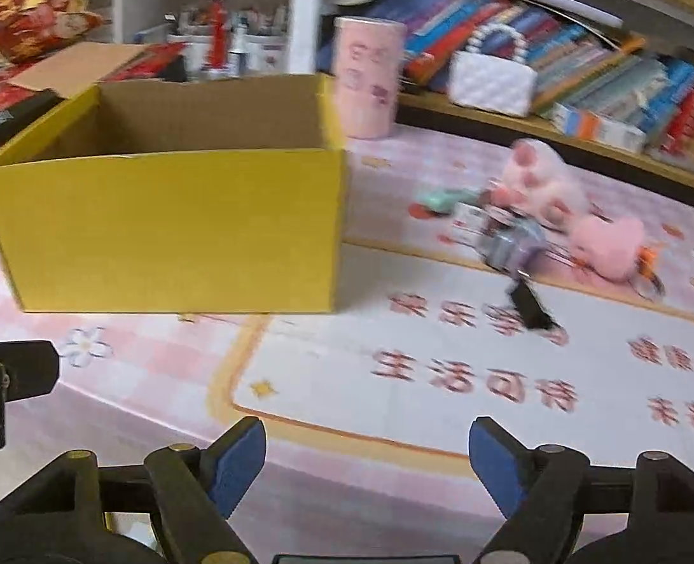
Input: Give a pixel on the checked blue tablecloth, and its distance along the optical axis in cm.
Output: I don't see any checked blue tablecloth in this image.
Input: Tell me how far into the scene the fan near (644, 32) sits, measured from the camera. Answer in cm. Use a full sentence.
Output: I don't see a fan.
Input: Which lies at the greater depth: the spot at pixel (334, 403) or the spot at pixel (577, 137)? Use a full sentence.
Output: Checking the spot at pixel (334, 403) against the spot at pixel (577, 137), the farther from the camera turns out to be the spot at pixel (577, 137).
Input: Where in the image do you see a white mat, and how far from the camera (in cm)?
Output: (509, 393), 28.8 cm
